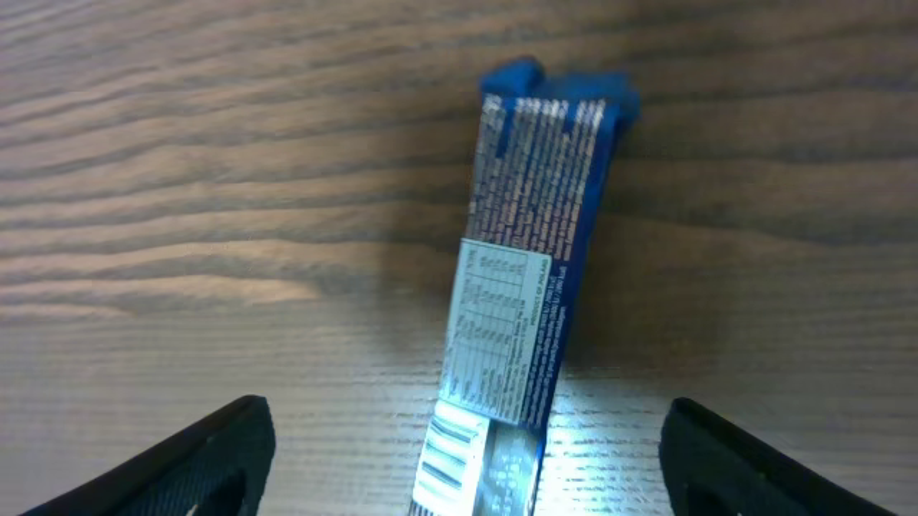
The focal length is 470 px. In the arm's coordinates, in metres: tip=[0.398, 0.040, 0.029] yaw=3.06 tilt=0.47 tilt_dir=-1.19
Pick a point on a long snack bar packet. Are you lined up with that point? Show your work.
Long snack bar packet: at (555, 121)
Spot straight below the gripper: (475, 395)
Gap right in the picture ≈ 0.018 m
Gap up in the picture ≈ 0.065 m
Picture right, in the arm's axes = (cos(yaw), sin(yaw)) = (cos(3.06), sin(3.06)) = (-0.997, 0.082)
Picture up, in the arm's axes = (-sin(yaw), cos(yaw)) = (-0.082, -0.997)
Move = gap right * picture right + gap up * picture up = 0.018 * (-0.997, 0.082) + 0.065 * (-0.082, -0.997) = (-0.023, -0.063) m
Goal = tip + move = (0.398, 0.040) + (-0.023, -0.063) = (0.375, -0.023) m
Length of the move = sqrt((-0.023)^2 + (-0.063)^2) = 0.067 m
Lined up (within 0.02 m)? 0.067 >= 0.02, so no
